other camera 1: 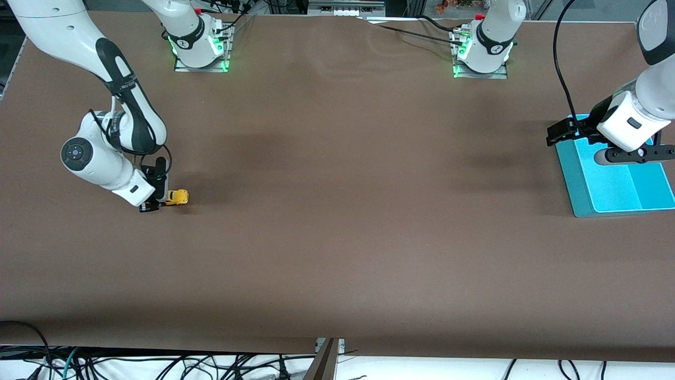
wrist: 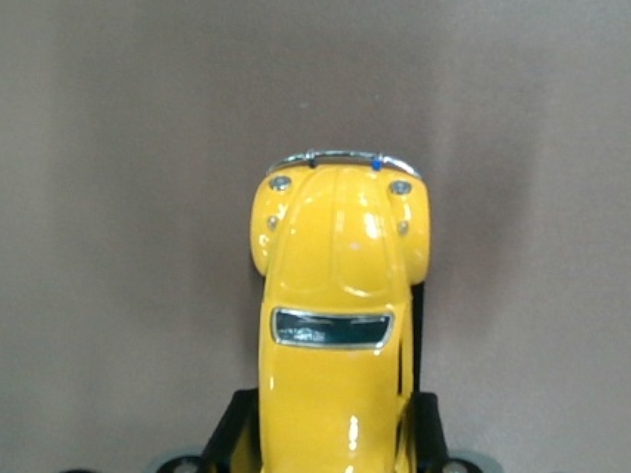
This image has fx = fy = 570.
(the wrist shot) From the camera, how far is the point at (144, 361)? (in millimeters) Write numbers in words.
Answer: One hundred eighty-five millimetres.
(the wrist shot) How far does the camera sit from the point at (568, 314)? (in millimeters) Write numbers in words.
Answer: One hundred sixty-five millimetres.
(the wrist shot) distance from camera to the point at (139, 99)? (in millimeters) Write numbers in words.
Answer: One hundred seventy-three millimetres.
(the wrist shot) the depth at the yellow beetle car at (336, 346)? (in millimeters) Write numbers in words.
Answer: One hundred thirty-five millimetres.
